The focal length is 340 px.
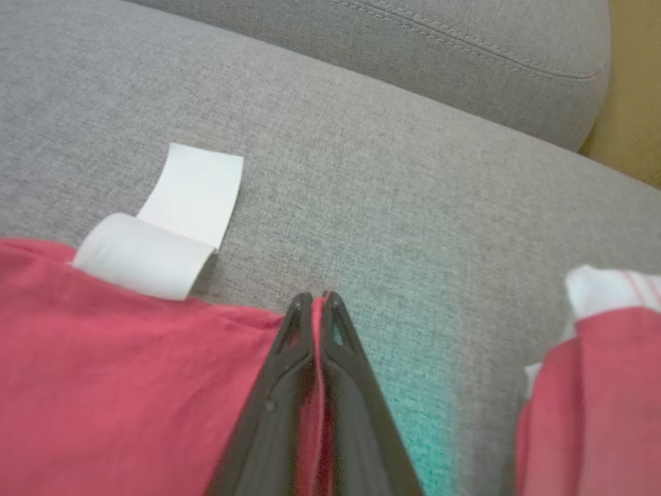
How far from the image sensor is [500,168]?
0.522ft

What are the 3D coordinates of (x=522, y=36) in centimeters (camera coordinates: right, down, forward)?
(13.7, -15.1, 25.7)

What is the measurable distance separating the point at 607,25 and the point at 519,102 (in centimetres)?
11.5

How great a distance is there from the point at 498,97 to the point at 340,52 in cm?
12.2

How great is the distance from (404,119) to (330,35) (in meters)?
0.140

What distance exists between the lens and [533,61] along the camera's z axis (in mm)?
257

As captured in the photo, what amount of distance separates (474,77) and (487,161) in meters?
0.137

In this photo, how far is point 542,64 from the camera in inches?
10.17

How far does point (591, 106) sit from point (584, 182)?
0.493 feet

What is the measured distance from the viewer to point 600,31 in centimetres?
28.3

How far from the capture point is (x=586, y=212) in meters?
0.158

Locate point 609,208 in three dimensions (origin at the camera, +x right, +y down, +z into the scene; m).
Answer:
(0.131, -0.019, 0.165)

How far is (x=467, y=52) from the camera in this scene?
0.834ft

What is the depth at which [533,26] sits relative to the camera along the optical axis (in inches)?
10.23

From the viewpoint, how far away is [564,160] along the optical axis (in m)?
0.179

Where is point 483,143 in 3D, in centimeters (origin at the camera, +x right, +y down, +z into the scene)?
(7.2, -4.9, 16.8)

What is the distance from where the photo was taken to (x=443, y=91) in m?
0.269
